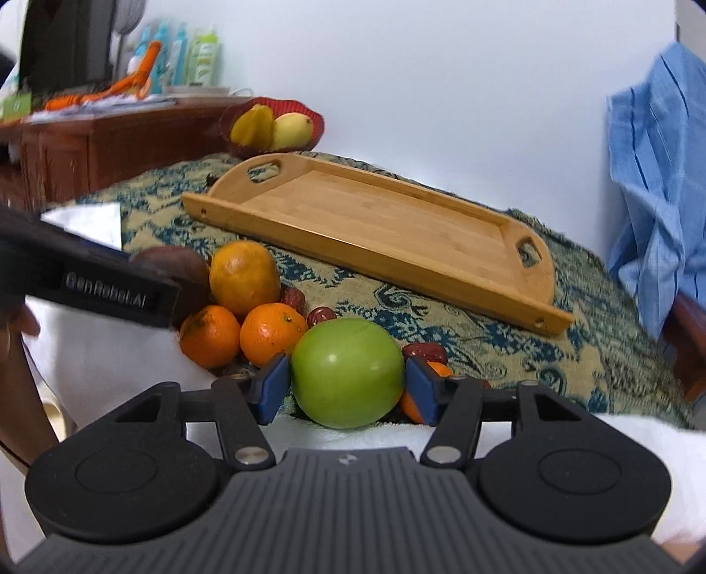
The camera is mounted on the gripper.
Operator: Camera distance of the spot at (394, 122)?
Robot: ~73.1 centimetres
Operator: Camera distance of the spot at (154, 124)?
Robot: ~47.4 centimetres
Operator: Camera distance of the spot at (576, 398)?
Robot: ~19.6 centimetres
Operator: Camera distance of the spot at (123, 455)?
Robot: ~4.8 centimetres
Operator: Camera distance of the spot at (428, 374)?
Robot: ~11.0 centimetres
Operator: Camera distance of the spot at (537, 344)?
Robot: ~24.5 centimetres
